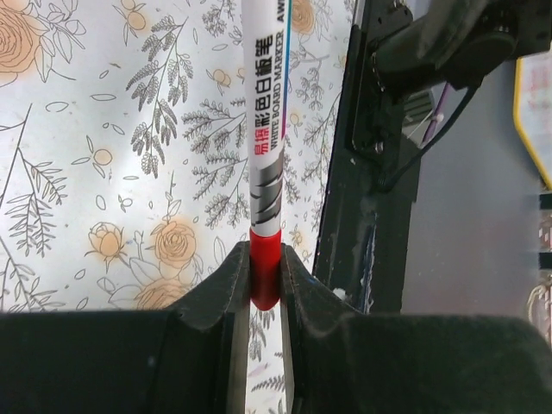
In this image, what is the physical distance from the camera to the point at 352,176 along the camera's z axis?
12.19 inches

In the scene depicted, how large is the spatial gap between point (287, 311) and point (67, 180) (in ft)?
0.50

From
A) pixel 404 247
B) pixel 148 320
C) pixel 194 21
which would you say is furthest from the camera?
pixel 404 247

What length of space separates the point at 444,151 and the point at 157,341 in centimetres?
44.9

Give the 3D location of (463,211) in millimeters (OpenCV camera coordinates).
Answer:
(247, 2, 427)

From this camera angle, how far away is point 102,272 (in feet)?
0.60

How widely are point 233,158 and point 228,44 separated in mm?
84

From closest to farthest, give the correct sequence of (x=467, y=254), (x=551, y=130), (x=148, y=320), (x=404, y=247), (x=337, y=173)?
(x=148, y=320)
(x=337, y=173)
(x=404, y=247)
(x=467, y=254)
(x=551, y=130)

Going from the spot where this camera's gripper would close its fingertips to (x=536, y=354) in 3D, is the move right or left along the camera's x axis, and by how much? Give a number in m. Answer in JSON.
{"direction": "right", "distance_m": 0.026}

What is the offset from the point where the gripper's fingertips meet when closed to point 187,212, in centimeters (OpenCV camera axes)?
(-5.0, -1.6, 6.5)

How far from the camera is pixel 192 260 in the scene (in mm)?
214

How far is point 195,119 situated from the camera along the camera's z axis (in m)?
0.22

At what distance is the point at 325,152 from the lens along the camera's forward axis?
0.29 metres

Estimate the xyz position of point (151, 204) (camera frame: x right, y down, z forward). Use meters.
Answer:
(-0.070, -0.003, 0.202)

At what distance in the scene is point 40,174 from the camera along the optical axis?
171 millimetres

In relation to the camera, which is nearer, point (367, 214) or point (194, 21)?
point (194, 21)

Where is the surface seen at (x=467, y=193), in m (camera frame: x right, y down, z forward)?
(0.260, -0.022, 0.439)

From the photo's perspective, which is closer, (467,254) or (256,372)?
(256,372)

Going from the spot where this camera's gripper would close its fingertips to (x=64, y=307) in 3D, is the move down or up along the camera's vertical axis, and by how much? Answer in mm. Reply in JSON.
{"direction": "down", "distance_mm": 32}

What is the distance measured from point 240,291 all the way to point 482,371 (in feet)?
0.22

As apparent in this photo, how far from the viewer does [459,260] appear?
41.1 centimetres

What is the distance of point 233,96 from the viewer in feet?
0.80

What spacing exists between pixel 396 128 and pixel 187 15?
227 mm

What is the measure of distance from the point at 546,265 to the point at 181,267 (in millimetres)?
653

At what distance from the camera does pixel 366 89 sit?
1.060ft

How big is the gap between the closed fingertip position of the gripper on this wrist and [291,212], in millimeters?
117

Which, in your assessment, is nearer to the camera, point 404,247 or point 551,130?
point 404,247
